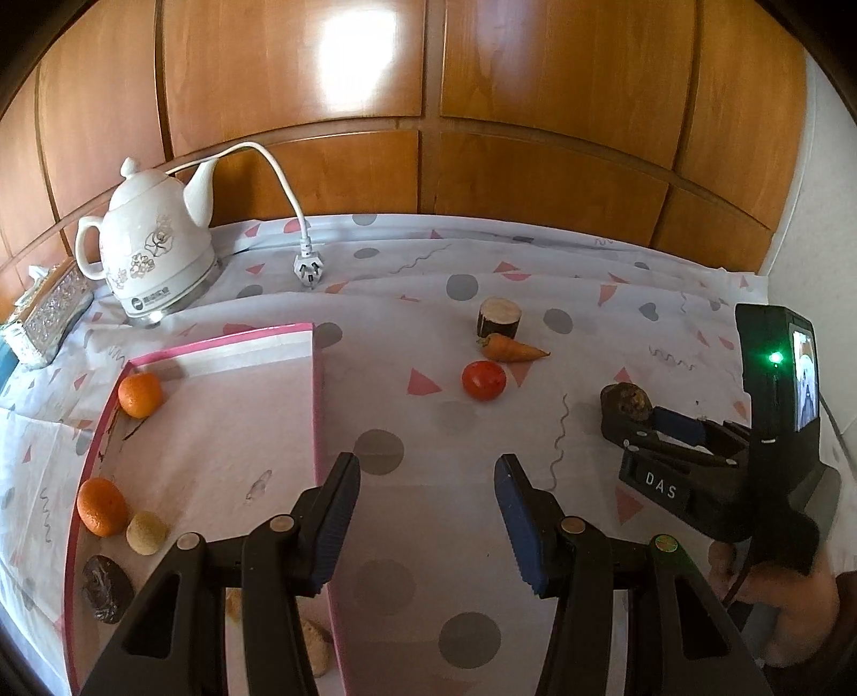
<question>Report the vector from the camera to the white ceramic kettle as three numbers in centimetres, with axes x right, y down, z forward.</question>
<answer>-28.7, -13.3, 24.3</answer>
